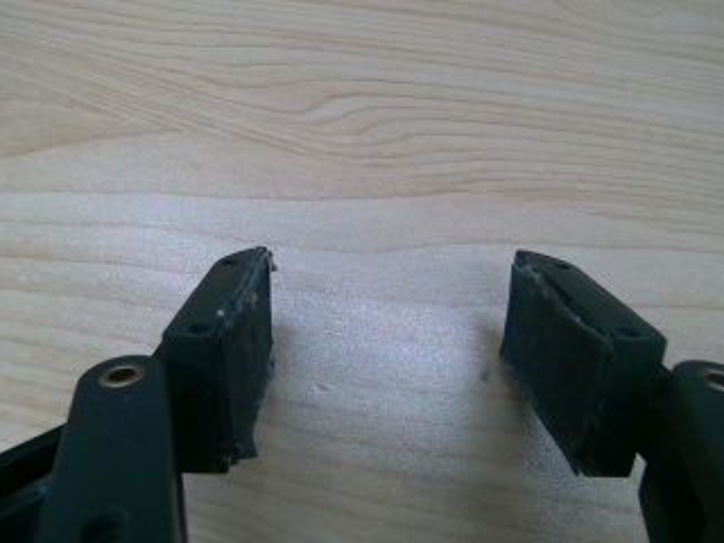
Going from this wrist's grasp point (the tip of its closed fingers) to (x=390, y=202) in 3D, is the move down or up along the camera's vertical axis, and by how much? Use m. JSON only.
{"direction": "up", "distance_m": 0.024}

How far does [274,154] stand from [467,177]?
0.053 m

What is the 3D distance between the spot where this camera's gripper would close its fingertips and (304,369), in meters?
0.025

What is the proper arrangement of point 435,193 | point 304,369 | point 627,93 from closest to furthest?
1. point 304,369
2. point 435,193
3. point 627,93

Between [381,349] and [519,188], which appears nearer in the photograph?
[381,349]

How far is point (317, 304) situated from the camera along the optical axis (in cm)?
11.3

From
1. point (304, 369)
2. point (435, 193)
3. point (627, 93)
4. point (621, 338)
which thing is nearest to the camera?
point (621, 338)

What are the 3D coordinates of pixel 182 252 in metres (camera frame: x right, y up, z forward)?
(-0.044, 0.005, 0.118)

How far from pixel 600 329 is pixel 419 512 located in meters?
0.050

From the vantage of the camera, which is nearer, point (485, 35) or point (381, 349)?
point (381, 349)

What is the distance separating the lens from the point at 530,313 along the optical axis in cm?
8.5

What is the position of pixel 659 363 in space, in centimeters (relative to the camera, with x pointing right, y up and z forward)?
(3.9, -1.2, 6.5)

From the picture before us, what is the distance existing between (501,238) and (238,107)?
8.4 centimetres

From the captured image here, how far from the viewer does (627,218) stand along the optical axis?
128mm

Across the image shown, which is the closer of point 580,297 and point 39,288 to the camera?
point 580,297

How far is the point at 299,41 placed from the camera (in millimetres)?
158

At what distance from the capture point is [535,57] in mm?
158

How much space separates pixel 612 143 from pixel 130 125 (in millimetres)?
137

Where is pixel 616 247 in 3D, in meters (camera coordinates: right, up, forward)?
(0.063, 0.006, 0.123)

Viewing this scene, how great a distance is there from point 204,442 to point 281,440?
31 millimetres

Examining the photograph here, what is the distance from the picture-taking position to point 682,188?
0.134 meters

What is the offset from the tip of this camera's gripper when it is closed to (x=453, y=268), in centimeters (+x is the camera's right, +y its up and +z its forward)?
(1.6, 0.7, 0.6)

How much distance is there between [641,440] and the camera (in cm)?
6.9

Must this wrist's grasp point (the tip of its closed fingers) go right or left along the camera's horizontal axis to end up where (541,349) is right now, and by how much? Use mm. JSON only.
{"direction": "right", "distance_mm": 24}

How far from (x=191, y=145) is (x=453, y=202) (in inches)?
2.89

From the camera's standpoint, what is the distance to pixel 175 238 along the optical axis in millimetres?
120

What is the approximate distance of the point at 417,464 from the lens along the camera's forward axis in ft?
0.318
